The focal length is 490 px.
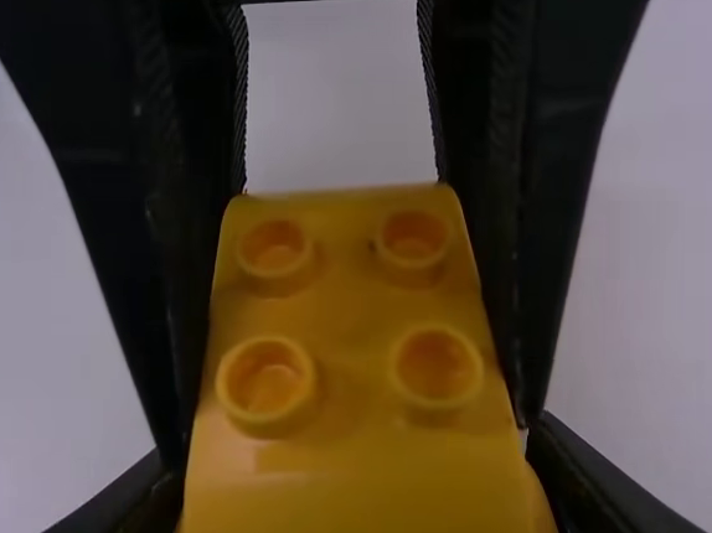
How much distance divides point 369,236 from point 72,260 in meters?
0.12

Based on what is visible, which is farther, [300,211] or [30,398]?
[30,398]

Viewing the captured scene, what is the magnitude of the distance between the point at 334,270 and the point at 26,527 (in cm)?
9.7

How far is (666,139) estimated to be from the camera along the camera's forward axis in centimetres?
15.4

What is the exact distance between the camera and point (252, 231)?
65mm

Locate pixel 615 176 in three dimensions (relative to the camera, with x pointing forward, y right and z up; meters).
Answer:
(0.146, 0.080, 0.028)

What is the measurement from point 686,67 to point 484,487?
0.631 ft

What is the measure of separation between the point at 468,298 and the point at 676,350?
78mm

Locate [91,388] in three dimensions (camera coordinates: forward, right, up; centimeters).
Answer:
(12.4, -6.7, -3.1)

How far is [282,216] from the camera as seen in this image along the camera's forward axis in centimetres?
6.6

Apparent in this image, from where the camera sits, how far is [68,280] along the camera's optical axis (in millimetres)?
146

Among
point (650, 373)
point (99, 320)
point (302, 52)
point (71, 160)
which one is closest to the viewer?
point (71, 160)

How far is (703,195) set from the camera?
13.8cm

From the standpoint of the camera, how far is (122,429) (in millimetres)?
117

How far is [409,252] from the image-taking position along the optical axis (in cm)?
6.5

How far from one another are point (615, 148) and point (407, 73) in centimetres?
8.4

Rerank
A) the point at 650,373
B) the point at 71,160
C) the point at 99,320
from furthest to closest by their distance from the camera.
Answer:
1. the point at 99,320
2. the point at 650,373
3. the point at 71,160

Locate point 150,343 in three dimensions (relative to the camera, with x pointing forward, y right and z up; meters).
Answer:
(0.055, -0.023, -0.009)

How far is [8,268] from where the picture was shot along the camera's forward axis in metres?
0.15

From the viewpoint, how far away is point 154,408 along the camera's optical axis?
0.182 ft

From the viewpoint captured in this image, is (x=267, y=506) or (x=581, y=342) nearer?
(x=267, y=506)

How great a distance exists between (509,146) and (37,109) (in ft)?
0.15

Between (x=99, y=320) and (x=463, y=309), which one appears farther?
(x=99, y=320)
